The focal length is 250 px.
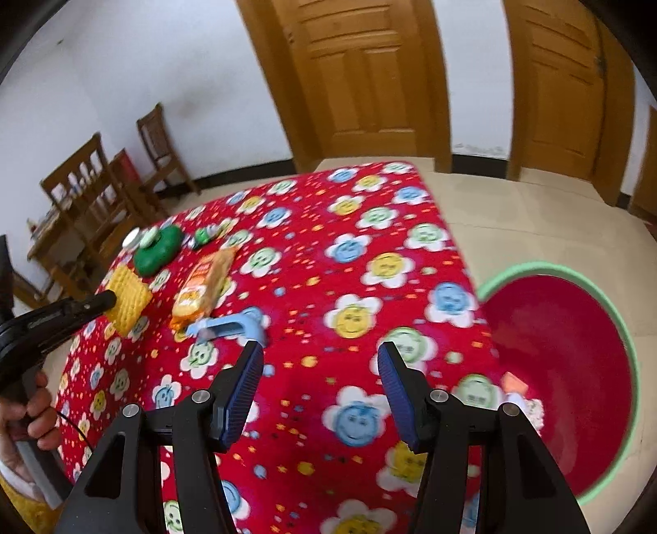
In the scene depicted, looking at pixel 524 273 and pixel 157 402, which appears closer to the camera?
pixel 157 402

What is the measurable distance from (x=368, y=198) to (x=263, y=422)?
0.804ft

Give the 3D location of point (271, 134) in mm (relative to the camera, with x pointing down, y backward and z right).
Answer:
(-942, -1415, -333)

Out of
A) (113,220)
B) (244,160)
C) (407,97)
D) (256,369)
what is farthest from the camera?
(244,160)

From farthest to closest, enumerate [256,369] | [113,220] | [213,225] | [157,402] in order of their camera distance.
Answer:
[113,220], [213,225], [157,402], [256,369]

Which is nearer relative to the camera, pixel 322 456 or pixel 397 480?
pixel 397 480

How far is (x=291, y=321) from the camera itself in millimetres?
193

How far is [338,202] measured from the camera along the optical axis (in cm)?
28.3

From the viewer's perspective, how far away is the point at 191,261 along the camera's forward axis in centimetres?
28.8

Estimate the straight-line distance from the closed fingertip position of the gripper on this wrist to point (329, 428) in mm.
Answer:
52

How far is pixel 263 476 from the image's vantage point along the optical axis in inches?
4.73

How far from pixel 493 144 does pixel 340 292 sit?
1420 millimetres

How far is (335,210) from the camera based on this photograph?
0.905ft

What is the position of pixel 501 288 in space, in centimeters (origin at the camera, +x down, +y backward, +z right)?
(0.7, -20.2, 17.2)

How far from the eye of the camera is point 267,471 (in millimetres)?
122

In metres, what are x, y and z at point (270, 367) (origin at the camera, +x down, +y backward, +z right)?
(0.061, -0.170, -0.037)

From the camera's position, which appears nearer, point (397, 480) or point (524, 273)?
point (397, 480)

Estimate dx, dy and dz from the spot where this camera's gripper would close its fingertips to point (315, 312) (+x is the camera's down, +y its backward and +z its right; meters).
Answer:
(-0.013, -0.063, -0.007)

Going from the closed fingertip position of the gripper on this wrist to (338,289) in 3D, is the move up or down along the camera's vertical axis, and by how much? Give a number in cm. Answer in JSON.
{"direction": "up", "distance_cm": 3.0}

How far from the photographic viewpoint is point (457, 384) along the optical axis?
129 millimetres

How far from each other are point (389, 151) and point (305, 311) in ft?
5.239

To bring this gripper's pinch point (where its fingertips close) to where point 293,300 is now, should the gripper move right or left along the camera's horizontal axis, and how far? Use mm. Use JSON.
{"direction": "left", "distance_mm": 25}

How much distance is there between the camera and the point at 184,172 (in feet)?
5.690

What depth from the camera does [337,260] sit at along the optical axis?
222 millimetres

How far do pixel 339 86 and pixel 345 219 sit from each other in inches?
57.62

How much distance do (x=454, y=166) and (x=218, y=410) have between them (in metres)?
1.535

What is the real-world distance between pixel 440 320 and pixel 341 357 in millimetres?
72
